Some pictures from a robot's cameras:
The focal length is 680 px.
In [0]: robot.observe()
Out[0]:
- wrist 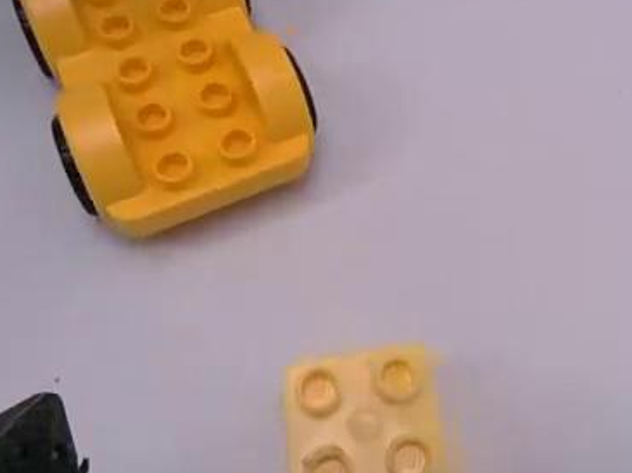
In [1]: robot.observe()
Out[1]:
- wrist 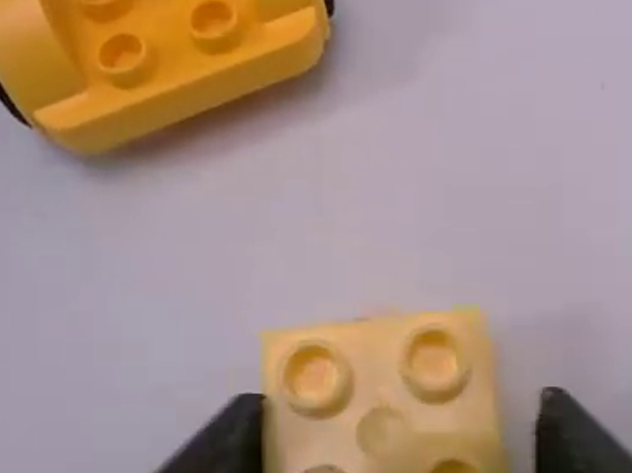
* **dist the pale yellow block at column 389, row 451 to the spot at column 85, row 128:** 7 cm
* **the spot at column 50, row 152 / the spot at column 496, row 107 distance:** 9 cm
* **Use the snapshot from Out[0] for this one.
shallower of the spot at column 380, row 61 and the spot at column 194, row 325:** the spot at column 194, row 325
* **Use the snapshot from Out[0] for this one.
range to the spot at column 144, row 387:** 16 cm
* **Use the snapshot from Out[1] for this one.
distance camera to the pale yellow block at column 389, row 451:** 9 cm
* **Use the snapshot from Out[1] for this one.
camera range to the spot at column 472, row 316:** 9 cm
